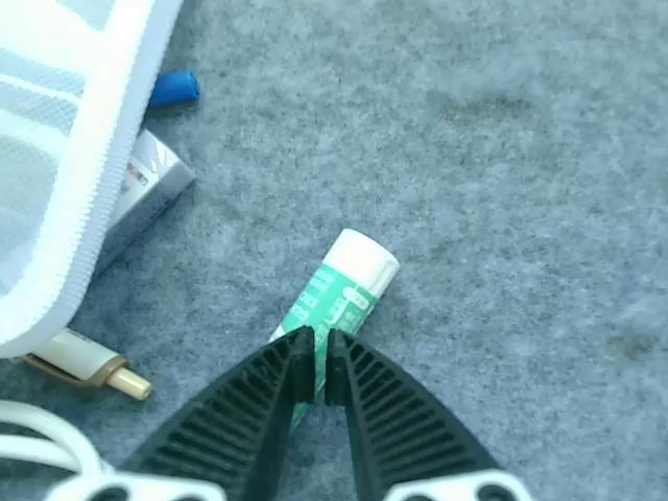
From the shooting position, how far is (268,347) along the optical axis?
112 mm

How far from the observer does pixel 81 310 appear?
146 mm

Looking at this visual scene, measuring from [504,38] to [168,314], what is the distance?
0.469 feet

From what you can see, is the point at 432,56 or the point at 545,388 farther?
the point at 432,56

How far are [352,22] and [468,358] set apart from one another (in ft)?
0.390

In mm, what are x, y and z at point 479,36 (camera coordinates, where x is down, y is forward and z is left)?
(-73, 161, -45)

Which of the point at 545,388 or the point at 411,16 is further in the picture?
the point at 411,16

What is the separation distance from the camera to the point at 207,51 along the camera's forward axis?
16.3 cm

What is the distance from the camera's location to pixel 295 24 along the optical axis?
16.5cm

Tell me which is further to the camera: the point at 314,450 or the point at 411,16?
the point at 411,16

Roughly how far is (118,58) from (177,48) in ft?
0.215

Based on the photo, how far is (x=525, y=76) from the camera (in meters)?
0.157

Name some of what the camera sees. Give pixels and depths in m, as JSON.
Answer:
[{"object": "glossy blue cap", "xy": [172, 88], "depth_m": 0.152}, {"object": "glue stick", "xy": [350, 283], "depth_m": 0.126}, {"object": "cream-tipped pen", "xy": [89, 370], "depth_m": 0.132}, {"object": "silvery box", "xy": [147, 188], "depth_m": 0.139}]

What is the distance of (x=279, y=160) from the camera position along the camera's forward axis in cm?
15.4

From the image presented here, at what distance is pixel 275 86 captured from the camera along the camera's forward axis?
0.523 feet

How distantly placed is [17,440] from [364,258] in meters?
0.105

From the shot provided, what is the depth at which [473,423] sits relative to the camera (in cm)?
13.7

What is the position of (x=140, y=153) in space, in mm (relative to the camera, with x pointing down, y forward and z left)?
(-29, 141, 61)
